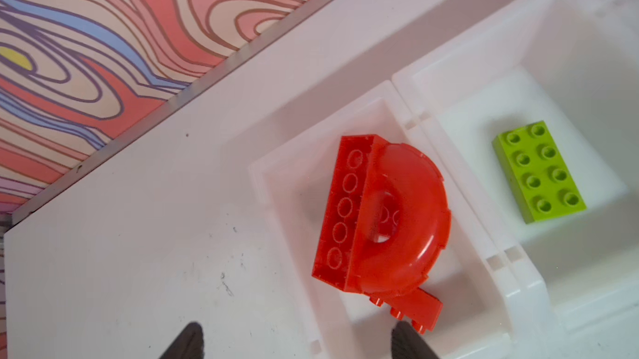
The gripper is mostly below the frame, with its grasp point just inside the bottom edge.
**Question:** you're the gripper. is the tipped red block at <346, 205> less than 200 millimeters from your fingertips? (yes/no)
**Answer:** Yes.

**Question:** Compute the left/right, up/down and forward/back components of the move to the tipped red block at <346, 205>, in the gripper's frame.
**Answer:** 36 millimeters right, then 32 millimeters down, then 118 millimeters forward.

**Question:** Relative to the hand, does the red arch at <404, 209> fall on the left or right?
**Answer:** Right.

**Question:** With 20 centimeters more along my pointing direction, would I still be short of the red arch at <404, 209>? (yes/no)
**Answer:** No.

